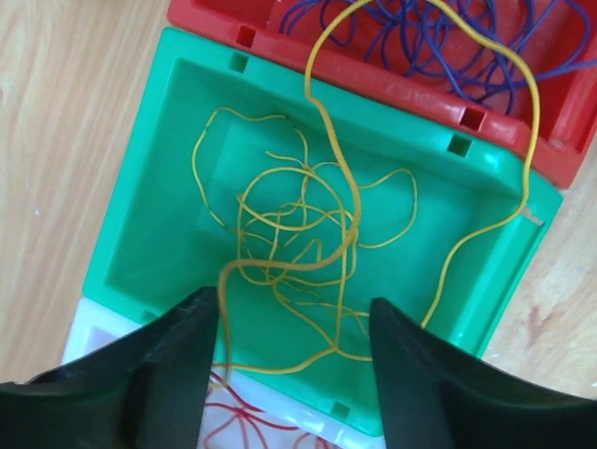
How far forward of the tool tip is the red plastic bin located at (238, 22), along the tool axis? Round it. Looks like 9 centimetres.
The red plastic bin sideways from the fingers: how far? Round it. 2 centimetres left.
